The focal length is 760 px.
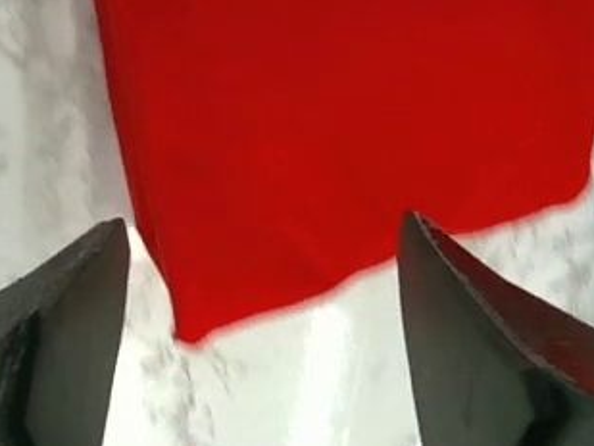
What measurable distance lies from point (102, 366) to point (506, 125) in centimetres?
28.1

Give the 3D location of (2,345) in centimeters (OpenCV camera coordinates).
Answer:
(-3.2, 1.3, 8.4)

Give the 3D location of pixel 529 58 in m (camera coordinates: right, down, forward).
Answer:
(0.108, -0.077, 0.348)

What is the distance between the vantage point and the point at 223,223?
299mm

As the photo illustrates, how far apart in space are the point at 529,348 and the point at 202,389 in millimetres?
309

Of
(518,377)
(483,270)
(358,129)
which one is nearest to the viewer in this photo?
(518,377)

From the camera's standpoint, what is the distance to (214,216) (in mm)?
296

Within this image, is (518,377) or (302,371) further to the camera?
(302,371)

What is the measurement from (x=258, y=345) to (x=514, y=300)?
0.944 ft

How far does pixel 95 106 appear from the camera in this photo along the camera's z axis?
0.282 m

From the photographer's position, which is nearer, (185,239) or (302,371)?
(185,239)

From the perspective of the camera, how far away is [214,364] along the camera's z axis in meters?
0.373

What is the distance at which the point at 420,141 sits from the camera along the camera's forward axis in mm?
344

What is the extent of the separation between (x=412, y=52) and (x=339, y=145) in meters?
0.050

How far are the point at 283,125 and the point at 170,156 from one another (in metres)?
0.053

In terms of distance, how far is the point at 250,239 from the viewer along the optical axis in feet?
1.015

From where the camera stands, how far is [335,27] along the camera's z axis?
0.969 feet

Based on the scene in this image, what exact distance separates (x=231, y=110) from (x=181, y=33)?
0.039 meters

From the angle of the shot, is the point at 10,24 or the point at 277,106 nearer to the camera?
the point at 10,24

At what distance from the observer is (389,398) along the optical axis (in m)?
0.445

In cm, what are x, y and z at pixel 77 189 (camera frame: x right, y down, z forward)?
(-8.7, -1.4, 29.6)

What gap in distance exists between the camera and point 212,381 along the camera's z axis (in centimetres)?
37.8

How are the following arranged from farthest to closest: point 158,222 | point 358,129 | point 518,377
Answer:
point 358,129, point 158,222, point 518,377
